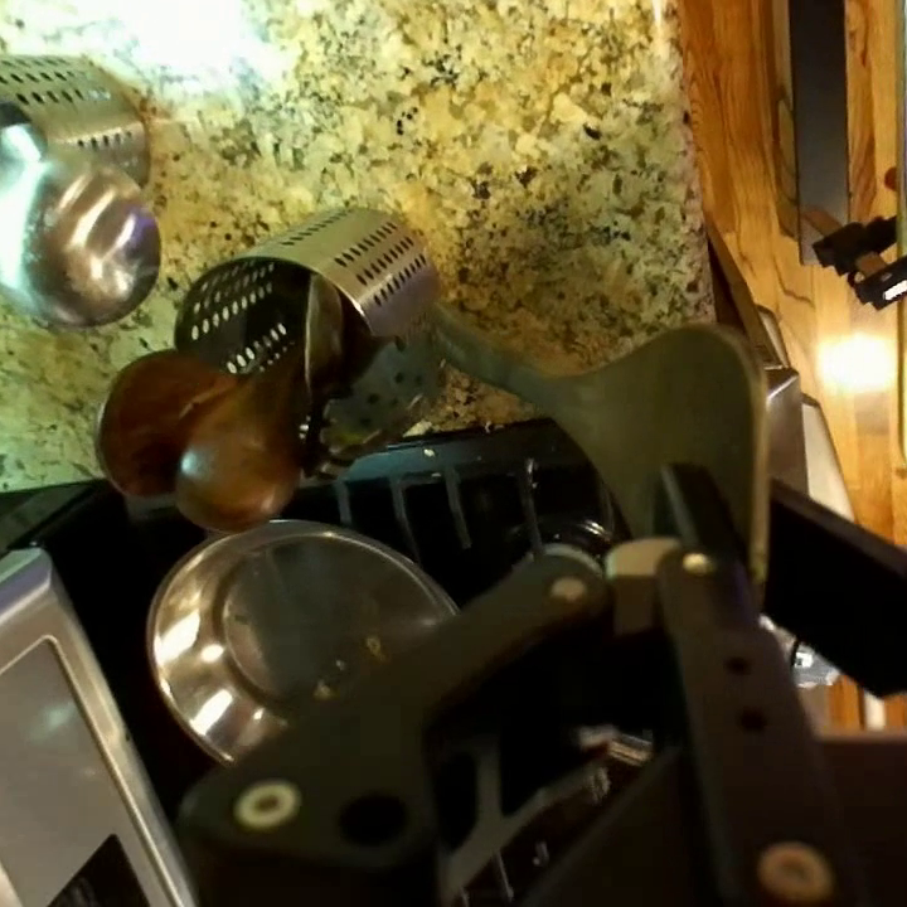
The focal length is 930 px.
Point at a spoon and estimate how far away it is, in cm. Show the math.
Position in the image: (239, 474)
Opposite edges: (191, 431), (301, 443)
Size in the image = √((301 − 191)² + (443 − 431)²) = 111 px
Physical size ≈ 6.0 cm
Depth = focal length × physical size ÷ size in the image = 930 × 6.0 ÷ 111 = 50.3 cm
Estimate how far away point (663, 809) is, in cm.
8.6
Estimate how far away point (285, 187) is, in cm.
67.0
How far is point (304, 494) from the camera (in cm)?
79.2
